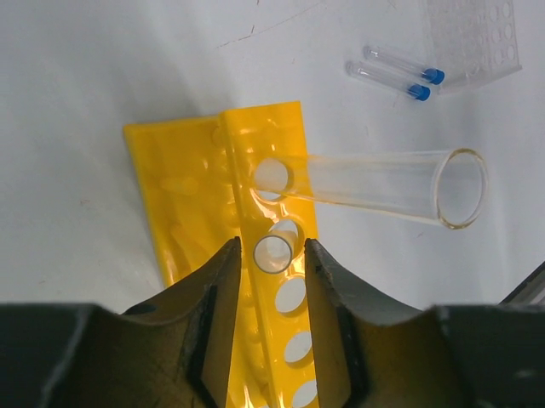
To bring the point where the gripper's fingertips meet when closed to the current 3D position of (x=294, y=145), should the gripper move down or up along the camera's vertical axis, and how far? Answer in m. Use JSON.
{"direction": "up", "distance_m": 0.047}

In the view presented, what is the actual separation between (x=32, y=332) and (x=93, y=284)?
0.204m

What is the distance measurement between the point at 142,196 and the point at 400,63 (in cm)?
24.7

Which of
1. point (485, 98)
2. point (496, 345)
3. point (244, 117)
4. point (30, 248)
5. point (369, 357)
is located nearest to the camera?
point (496, 345)

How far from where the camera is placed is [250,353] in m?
0.253

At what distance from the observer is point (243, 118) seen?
14.8cm

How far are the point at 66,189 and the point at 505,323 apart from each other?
222 millimetres

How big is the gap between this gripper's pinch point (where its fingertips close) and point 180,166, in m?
0.102

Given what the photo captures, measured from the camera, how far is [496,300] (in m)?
0.422

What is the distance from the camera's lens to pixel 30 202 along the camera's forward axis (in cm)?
19.0

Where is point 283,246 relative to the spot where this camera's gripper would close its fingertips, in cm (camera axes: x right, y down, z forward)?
(0.6, 0.2, 1.3)

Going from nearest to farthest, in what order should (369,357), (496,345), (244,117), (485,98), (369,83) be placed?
1. (496,345)
2. (369,357)
3. (244,117)
4. (369,83)
5. (485,98)

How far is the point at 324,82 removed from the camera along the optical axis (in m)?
0.265

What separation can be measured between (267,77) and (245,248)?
0.473 feet

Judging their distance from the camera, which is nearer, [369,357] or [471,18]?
[369,357]

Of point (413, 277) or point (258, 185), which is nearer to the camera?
point (258, 185)

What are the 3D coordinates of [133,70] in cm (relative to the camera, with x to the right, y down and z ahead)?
(-8.8, -8.5, 20.4)

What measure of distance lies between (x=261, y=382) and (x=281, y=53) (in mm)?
252

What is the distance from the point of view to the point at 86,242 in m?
0.206

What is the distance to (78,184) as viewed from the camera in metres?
0.200

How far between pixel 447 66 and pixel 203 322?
34.8cm

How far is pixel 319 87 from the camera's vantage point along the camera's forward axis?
26.3 cm

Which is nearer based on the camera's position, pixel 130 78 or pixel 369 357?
pixel 369 357

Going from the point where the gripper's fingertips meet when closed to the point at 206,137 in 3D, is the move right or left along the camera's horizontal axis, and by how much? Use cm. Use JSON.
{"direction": "left", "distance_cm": 4.4}

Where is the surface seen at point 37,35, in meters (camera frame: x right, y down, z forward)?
(-0.130, -0.094, 0.181)

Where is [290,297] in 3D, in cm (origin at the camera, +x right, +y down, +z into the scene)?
(1.3, 7.6, 28.1)

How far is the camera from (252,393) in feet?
0.853
